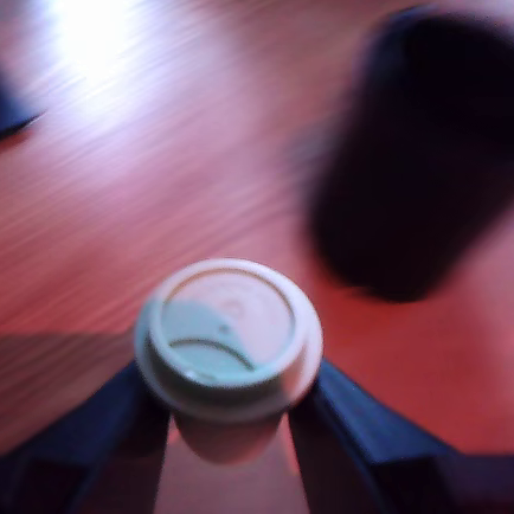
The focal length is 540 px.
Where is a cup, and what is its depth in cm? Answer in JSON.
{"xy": [230, 345], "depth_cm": 9.6}
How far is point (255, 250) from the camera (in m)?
0.26
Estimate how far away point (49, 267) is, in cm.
24.6
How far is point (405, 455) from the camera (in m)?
0.08
